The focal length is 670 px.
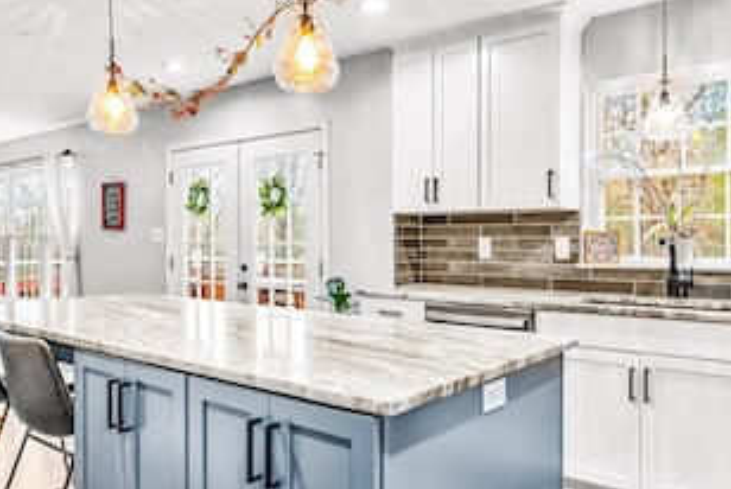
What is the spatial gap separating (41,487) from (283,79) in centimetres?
247

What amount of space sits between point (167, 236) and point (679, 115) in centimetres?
421

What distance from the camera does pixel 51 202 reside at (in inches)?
273

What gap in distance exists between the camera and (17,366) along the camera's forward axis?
2.15m

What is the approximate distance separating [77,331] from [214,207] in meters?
3.32

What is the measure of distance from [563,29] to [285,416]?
2753 millimetres

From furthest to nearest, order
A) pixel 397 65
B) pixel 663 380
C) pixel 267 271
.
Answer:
pixel 267 271, pixel 397 65, pixel 663 380

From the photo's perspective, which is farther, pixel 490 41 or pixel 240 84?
pixel 240 84

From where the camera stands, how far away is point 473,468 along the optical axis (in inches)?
62.6

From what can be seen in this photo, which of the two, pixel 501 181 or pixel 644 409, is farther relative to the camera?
pixel 501 181

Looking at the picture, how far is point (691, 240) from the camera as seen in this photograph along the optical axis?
319 centimetres

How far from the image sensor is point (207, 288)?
18.2 feet

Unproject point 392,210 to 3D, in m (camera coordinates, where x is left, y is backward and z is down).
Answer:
(-0.17, -4.18, -0.22)

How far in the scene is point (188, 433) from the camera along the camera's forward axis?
174cm

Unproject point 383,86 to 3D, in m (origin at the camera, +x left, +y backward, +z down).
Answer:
(-0.11, -4.28, -1.02)

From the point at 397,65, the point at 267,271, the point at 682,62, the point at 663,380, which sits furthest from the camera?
the point at 267,271

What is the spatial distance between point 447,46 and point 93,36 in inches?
82.6

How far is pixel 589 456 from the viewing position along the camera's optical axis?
9.88 ft

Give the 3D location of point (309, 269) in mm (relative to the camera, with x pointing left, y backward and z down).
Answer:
(394, -4739, 174)

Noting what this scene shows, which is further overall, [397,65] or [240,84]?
[240,84]

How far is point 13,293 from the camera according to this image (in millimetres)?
6875

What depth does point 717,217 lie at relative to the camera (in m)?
3.32

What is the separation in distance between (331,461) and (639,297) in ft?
7.69
